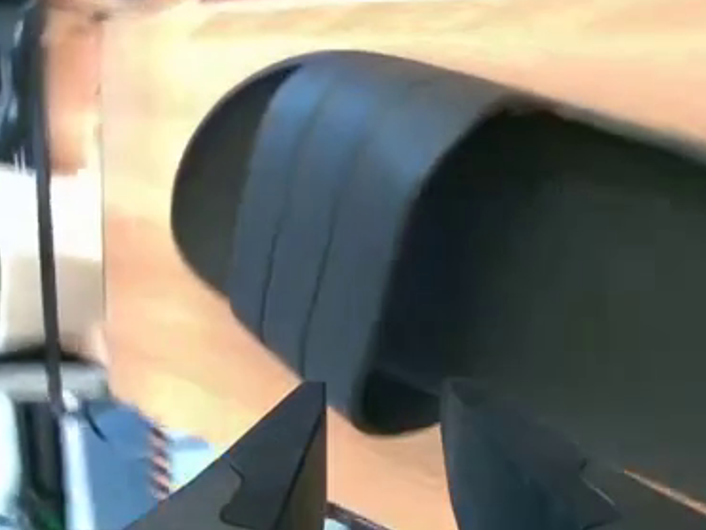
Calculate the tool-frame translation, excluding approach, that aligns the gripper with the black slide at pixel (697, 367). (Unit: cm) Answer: right by 9.2cm, down by 2.3cm
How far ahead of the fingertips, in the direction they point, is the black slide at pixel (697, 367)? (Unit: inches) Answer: ~2.4in
